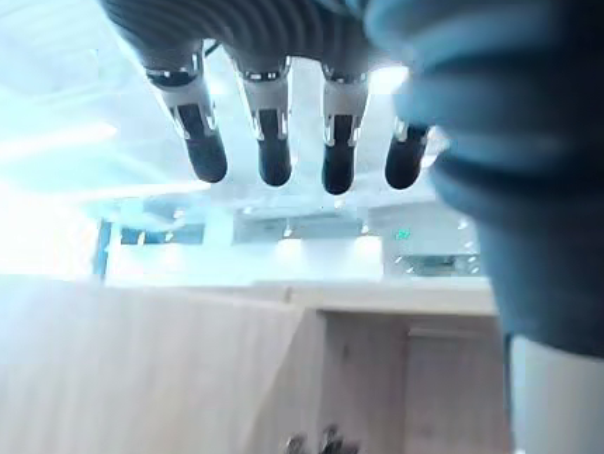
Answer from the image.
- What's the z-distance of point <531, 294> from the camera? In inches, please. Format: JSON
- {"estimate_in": 2.4}
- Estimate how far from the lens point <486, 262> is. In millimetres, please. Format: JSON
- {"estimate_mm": 66}
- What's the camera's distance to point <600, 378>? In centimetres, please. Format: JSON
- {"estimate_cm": 6.0}
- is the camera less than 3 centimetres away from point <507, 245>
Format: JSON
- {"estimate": false}
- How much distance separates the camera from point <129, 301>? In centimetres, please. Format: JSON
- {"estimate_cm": 12.1}
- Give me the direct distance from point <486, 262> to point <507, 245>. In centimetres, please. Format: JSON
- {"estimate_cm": 0.6}
